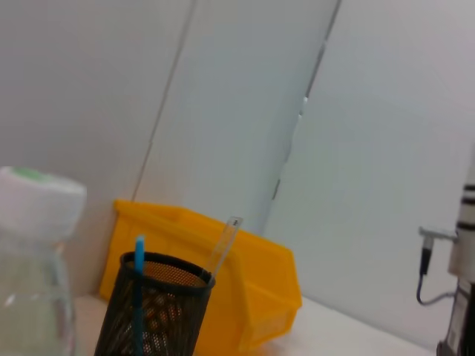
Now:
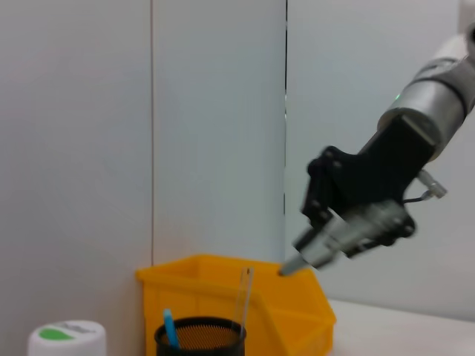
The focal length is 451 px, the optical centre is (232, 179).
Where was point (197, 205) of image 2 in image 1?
[195, 156]
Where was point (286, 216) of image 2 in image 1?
[276, 201]
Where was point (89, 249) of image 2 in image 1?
[75, 159]
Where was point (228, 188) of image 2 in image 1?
[229, 152]
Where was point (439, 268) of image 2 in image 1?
[412, 292]
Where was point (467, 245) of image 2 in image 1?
[446, 277]
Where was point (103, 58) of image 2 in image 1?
out of view
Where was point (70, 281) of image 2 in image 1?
hidden
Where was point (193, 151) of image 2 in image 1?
[206, 101]
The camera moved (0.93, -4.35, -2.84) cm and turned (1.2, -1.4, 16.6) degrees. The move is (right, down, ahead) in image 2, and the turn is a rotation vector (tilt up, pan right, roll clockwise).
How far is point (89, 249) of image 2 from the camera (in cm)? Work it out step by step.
Same point in image 1: (75, 159)
Lens distortion: small
Corrected for the turn = (75, 159) rotated by (-1.2, 1.4, -16.6) degrees = (89, 212)
Parallax in y = 212 - 249 = -37 px
Pixels from centre = 212 - 179 = 33 px
Depth = (focal length * move down - pixels from centre * move ahead) / parallax = (451 * (-4.35) - 33 * (-2.84)) / (-37) = (-1961.85 - (-93.72)) / (-37) = -1868.13 / (-37) = 50.5 cm
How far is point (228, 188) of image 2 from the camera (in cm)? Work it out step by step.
Same point in image 1: (229, 152)
Lens distortion: small
Corrected for the turn = (229, 152) rotated by (-1.2, 1.4, -16.6) degrees = (234, 162)
Parallax in y = 162 - 188 = -26 px
Pixels from centre = 162 - 179 = -17 px
Depth = (focal length * move down - pixels from centre * move ahead) / parallax = (451 * (-4.35) - (-17) * (-2.84)) / (-26) = (-1961.85 - 48.28) / (-26) = -2010.13 / (-26) = 77.3 cm
